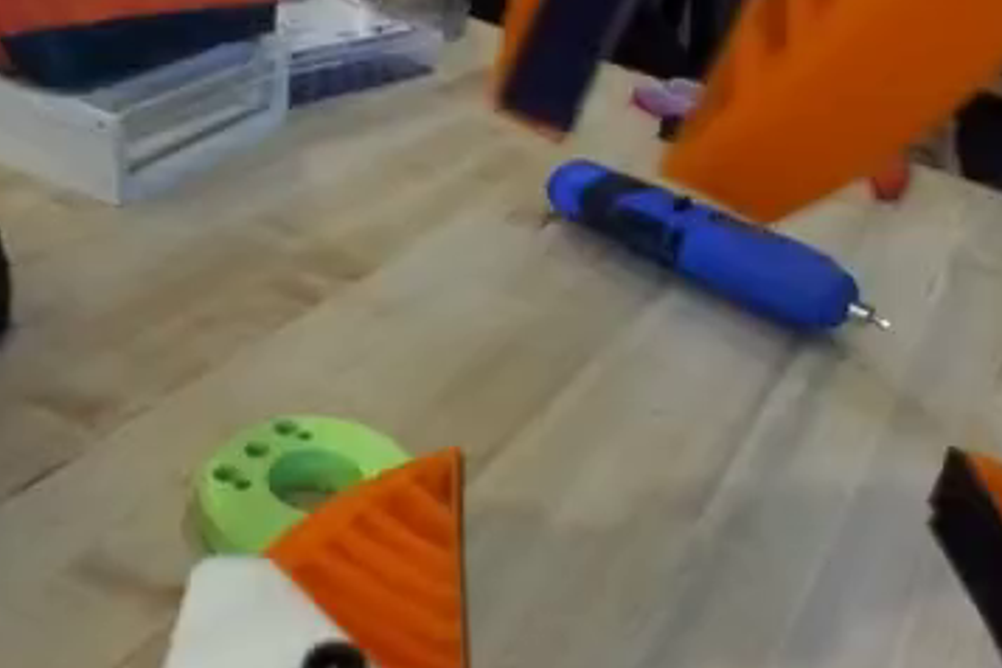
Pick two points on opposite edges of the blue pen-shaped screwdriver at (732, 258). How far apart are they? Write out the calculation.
Physical size ≈ 23.0 cm
Opposite edges: (549, 177), (887, 327)
Apparent size = √((887 − 549)² + (327 − 177)²) = 370 px
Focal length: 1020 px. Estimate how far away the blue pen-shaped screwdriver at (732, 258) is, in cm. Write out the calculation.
Depth = focal length × physical size ÷ apparent size = 1020 × 23.0 ÷ 370 = 63.4 cm
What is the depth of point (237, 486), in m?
0.395
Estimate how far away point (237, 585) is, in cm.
15.7
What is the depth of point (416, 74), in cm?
84.8
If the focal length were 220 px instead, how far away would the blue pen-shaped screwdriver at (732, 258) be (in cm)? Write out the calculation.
Depth = focal length × physical size ÷ apparent size = 220 × 23.0 ÷ 370 = 13.7 cm
